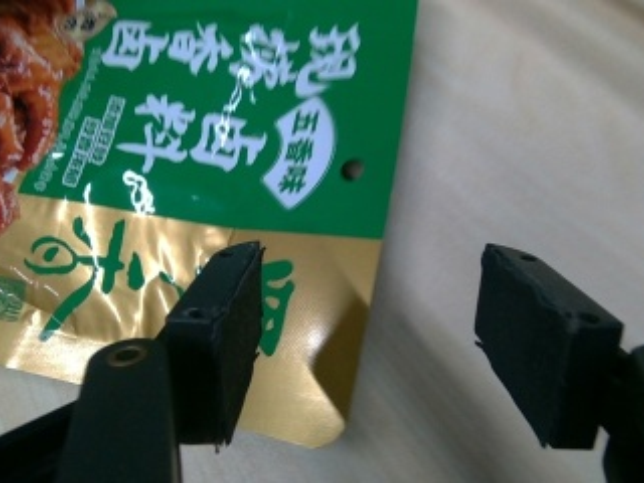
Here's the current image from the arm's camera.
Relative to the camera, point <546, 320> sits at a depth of 72 mm.
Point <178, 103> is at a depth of 157 mm.
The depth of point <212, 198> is 149 mm.
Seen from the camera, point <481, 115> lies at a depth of 150 mm.
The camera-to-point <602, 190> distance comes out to 136 mm.
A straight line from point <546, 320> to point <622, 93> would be 114 mm long.
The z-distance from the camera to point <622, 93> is 144 mm.
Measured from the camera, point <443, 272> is 137 mm away.
